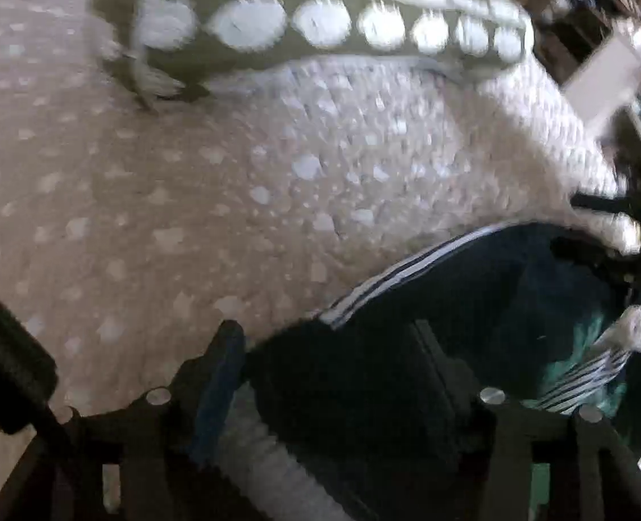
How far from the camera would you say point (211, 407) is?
~8.1 centimeters
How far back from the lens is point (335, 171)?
~21.9 centimeters
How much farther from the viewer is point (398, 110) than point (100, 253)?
~10.2 centimeters
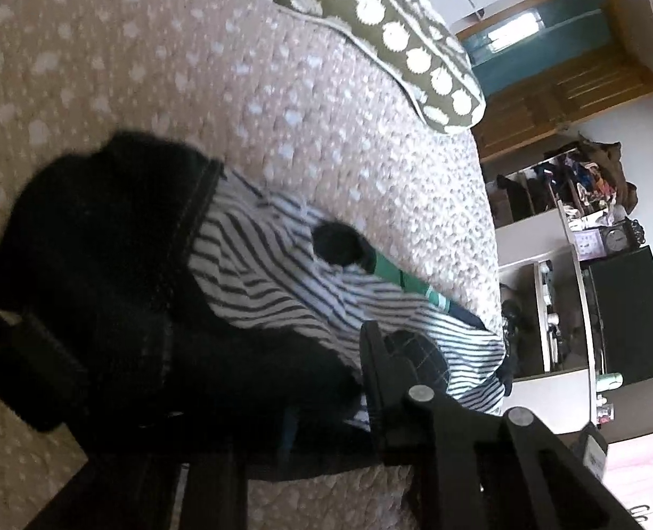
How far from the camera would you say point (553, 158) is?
~181.8 centimeters
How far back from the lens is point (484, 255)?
~46.1 centimeters
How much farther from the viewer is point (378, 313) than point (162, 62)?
~6.7 centimeters
